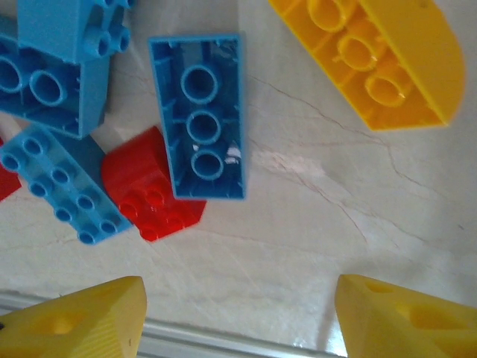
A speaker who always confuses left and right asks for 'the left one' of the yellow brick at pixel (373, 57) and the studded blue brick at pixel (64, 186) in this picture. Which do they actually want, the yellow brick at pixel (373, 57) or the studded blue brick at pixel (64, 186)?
the yellow brick
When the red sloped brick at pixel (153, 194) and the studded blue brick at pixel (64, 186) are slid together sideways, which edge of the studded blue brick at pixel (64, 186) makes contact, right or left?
right
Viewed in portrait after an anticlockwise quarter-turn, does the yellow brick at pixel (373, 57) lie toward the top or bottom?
top
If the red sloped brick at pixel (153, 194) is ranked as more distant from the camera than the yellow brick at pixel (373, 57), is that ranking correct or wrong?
correct
